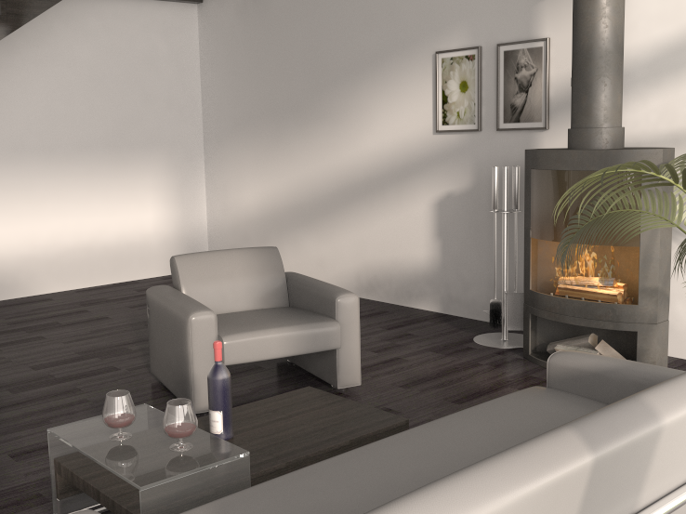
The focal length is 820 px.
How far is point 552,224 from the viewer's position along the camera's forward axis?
463 cm

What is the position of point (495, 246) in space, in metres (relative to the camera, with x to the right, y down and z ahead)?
(0.96, -0.07, 5.28)

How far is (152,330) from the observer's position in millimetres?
4506

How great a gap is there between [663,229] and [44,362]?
145 inches

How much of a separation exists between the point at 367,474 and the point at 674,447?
0.79 meters

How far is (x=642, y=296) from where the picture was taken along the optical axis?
4.39 m

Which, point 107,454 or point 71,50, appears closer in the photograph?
point 107,454

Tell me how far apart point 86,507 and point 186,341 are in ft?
3.56

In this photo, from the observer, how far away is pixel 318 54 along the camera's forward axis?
22.7 feet

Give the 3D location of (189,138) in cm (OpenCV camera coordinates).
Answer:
(-155, -120, 822)

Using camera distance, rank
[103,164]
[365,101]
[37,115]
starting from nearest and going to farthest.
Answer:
[365,101]
[37,115]
[103,164]

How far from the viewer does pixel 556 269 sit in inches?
186

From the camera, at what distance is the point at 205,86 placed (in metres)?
8.20

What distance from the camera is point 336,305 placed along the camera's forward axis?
4.29 metres

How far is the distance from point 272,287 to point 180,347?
86cm

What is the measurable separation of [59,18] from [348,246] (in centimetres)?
329

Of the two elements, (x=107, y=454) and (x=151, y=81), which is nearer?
(x=107, y=454)

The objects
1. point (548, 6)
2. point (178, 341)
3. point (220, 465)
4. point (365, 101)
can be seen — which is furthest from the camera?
point (365, 101)

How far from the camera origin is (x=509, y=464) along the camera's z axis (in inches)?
64.7

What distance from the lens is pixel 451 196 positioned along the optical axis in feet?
19.9

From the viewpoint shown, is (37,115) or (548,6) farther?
(37,115)

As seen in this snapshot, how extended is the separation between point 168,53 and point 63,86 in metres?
1.16

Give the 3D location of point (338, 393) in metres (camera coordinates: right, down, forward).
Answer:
(-0.02, 0.72, 4.37)
